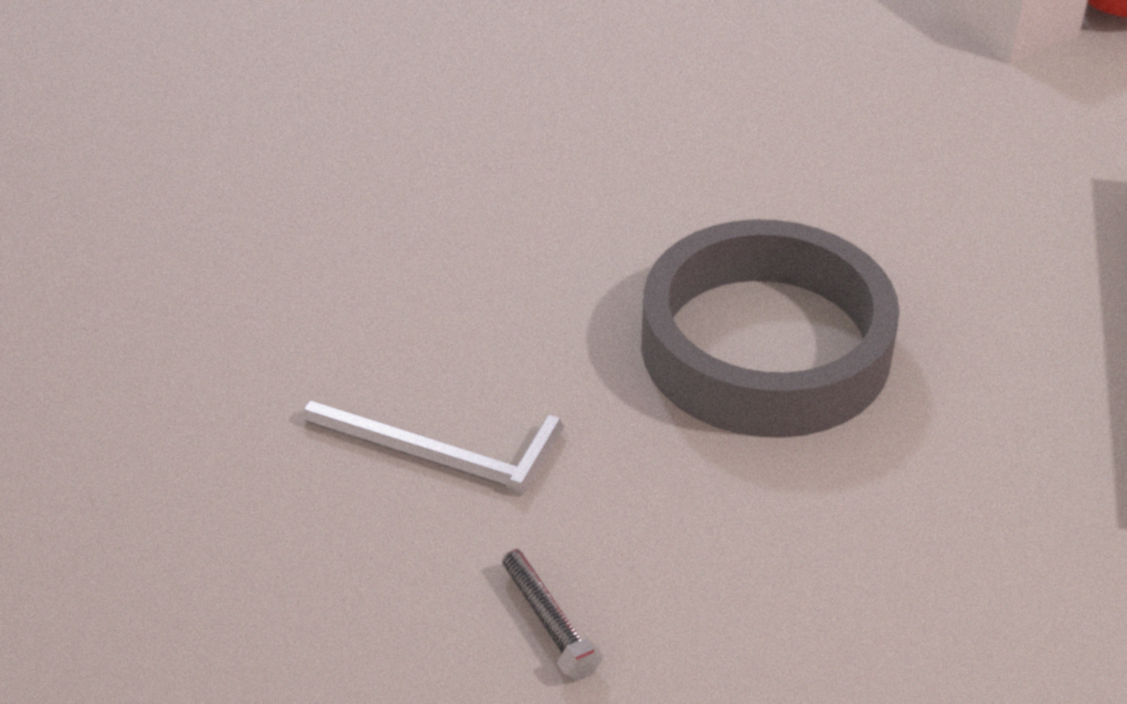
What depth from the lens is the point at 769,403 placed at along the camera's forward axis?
639 mm

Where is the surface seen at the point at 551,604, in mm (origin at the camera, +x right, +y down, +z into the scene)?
(-4, 82, 584)

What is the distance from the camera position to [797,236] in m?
0.695

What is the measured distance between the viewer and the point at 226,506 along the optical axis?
626 mm

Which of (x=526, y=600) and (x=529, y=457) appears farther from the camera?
(x=529, y=457)

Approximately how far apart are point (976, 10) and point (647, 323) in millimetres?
271

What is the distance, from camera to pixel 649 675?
57.5 centimetres

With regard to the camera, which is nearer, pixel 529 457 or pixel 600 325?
pixel 529 457

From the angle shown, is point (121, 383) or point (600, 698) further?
point (121, 383)

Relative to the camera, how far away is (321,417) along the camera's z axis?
2.129ft

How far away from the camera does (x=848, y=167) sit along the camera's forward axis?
76.5 cm

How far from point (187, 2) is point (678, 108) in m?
0.244

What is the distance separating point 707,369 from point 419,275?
13.5cm

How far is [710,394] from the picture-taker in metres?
0.645

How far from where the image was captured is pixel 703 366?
643 mm

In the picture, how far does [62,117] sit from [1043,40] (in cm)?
44.2

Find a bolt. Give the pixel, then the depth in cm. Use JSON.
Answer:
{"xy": [553, 619], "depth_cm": 57.9}

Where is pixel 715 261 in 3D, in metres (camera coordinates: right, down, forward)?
(0.059, -0.035, 0.699)
